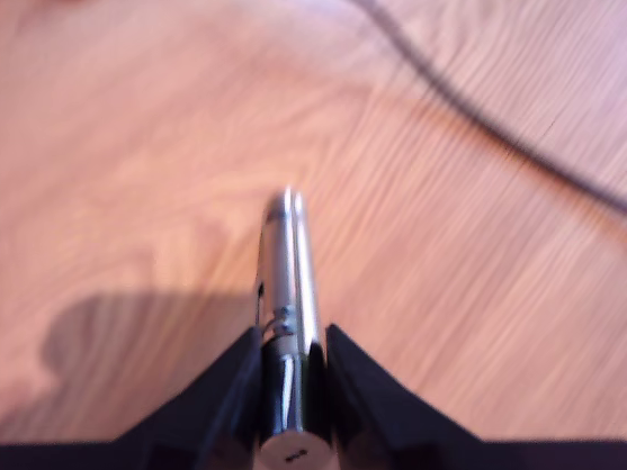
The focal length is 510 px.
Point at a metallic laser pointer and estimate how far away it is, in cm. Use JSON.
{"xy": [295, 435], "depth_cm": 10.3}
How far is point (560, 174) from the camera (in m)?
0.218
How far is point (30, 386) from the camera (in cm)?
17.9
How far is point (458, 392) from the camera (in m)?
0.176
